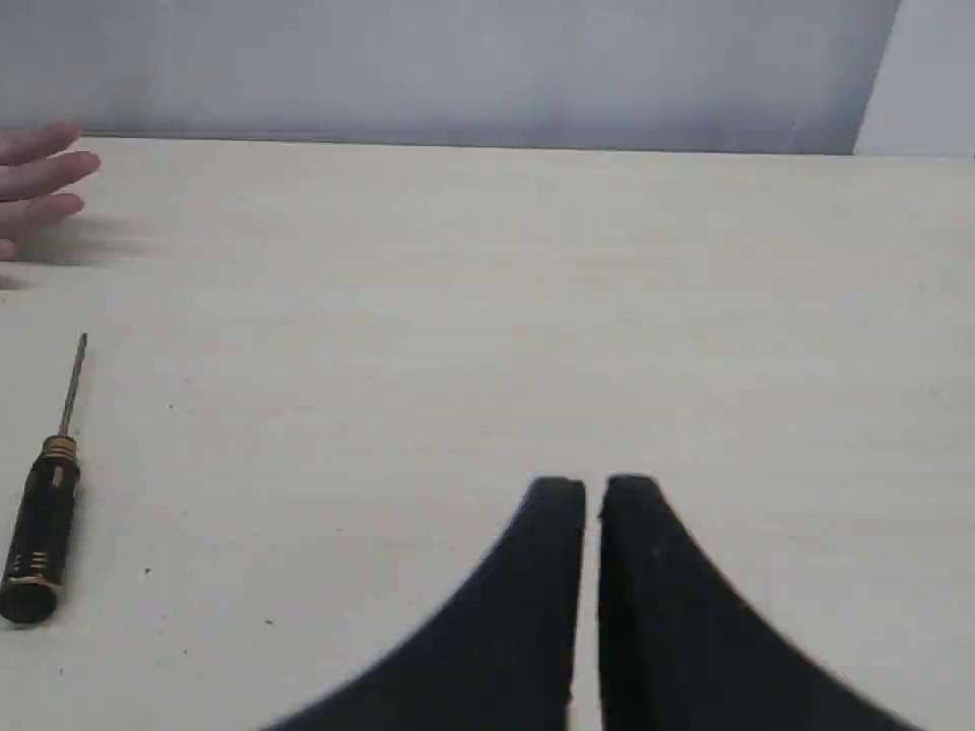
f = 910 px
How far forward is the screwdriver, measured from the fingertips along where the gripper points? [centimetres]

17.3 cm.

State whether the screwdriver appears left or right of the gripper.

Left.

